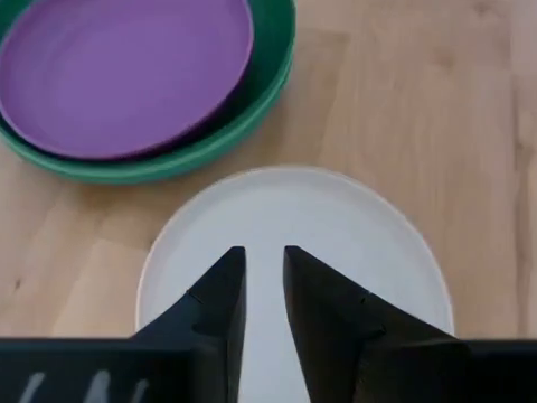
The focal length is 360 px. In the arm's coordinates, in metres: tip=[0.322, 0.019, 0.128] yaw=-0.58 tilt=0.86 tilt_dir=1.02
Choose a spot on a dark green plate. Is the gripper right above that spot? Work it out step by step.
Dark green plate: pixel (229, 127)
Spot straight below the gripper: (251, 340)
Error right in the image ≈ -0.013 m
Error up in the image ≈ 0.127 m
Image right, in the arm's axes = (cos(yaw), sin(yaw)) = (cos(-0.58), sin(-0.58)) = (0.836, -0.548)
Image up, in the arm's axes = (-sin(yaw), cos(yaw)) = (0.548, 0.836)
Move = error right × image right + error up × image up = -0.013 × (0.836, -0.548) + 0.127 × (0.548, 0.836) = (0.059, 0.113) m
New position = tip + move = (0.322, 0.019) + (0.059, 0.113) = (0.381, 0.132) m
Distance to move = √(0.059² + 0.113²) = 0.127 m
Lined up (within 0.02 m)? 0.127 ≥ 0.02, so no
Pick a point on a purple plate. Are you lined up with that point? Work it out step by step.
Purple plate: pixel (120, 68)
Spot straight below the gripper: (251, 340)
Error right in the image ≈ -0.100 m
Error up in the image ≈ 0.194 m
Image right, in the arm's axes = (cos(yaw), sin(yaw)) = (cos(-0.58), sin(-0.58)) = (0.836, -0.548)
Image up, in the arm's axes = (-sin(yaw), cos(yaw)) = (0.548, 0.836)
Move = error right × image right + error up × image up = -0.100 × (0.836, -0.548) + 0.194 × (0.548, 0.836) = (0.023, 0.217) m
New position = tip + move = (0.322, 0.019) + (0.023, 0.217) = (0.345, 0.236) m
Distance to move = √(0.023² + 0.217²) = 0.218 m
Lined up (within 0.02 m)? 0.218 ≥ 0.02, so no
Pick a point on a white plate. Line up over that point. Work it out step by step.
White plate: pixel (274, 207)
Spot straight below the gripper: (251, 340)
Error right in the image ≈ 0.019 m
Error up in the image ≈ 0.090 m
Image right, in the arm's axes = (cos(yaw), sin(yaw)) = (cos(-0.58), sin(-0.58)) = (0.836, -0.548)
Image up, in the arm's axes = (-sin(yaw), cos(yaw)) = (0.548, 0.836)
Move = error right × image right + error up × image up = 0.019 × (0.836, -0.548) + 0.090 × (0.548, 0.836) = (0.065, 0.065) m
New position = tip + move = (0.322, 0.019) + (0.065, 0.065) = (0.387, 0.084) m
Distance to move = √(0.065² + 0.065²) = 0.092 m
Lined up before the move (within 0.02 m)? 0.092 ≥ 0.02, so no
